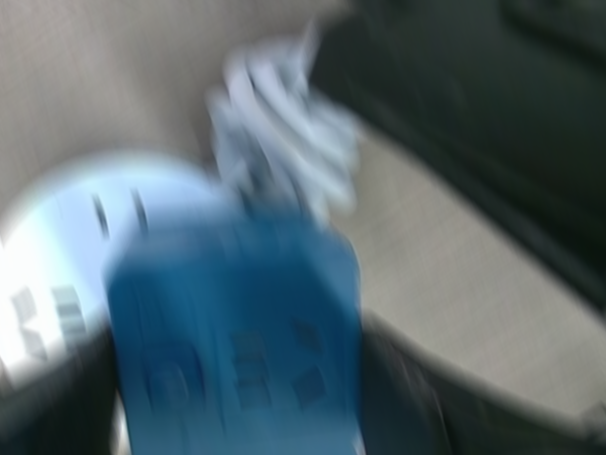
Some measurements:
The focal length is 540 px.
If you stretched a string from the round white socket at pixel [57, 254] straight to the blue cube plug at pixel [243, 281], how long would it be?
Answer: roughly 82 mm
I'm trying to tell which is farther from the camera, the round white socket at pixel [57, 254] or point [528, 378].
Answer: point [528, 378]
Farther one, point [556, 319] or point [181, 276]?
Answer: point [556, 319]
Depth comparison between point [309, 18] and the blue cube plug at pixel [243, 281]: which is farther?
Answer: point [309, 18]
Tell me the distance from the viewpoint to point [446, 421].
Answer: roughly 81 mm
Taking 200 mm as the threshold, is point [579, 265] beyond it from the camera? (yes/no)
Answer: no
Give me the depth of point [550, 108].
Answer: roughly 72 mm
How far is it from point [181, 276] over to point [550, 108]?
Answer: roughly 81 mm
